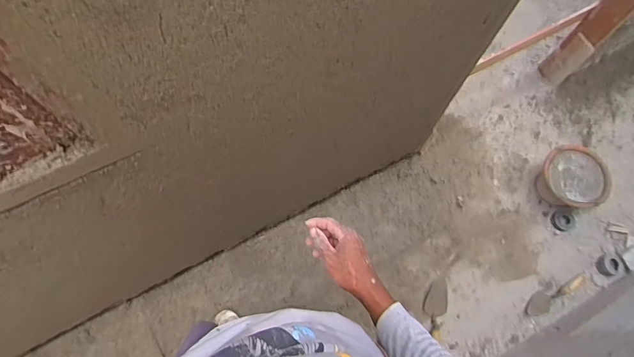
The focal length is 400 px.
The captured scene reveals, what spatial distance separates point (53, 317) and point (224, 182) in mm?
913

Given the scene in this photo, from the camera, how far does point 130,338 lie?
139.2 cm

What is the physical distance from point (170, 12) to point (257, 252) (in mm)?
1160

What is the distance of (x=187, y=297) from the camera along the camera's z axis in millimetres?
1446

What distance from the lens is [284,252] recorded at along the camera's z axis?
1523 mm

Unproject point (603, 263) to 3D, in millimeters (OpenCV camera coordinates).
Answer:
(1086, 321, 1527)

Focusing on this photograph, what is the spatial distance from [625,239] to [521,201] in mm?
386

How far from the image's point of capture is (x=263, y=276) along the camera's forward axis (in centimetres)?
149.9

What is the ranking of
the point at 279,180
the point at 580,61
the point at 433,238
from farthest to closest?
the point at 580,61, the point at 433,238, the point at 279,180

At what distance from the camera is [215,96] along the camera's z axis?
0.606 meters

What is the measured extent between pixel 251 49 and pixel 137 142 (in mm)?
226

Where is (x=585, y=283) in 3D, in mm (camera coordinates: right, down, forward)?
(1017, 396, 1525)

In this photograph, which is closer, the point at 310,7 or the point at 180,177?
the point at 310,7

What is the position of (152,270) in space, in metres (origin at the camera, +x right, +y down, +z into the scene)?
(-0.576, 0.321, 1.408)

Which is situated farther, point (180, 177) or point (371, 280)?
point (180, 177)

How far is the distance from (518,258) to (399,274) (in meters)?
0.490

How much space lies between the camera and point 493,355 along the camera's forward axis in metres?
1.413

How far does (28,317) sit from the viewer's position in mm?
1296

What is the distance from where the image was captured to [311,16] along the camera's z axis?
1.825 ft

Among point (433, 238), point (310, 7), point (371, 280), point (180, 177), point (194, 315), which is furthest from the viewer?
point (433, 238)

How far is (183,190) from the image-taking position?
0.814 metres

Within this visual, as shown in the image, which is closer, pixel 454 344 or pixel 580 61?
pixel 454 344

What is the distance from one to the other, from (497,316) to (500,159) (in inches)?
26.37
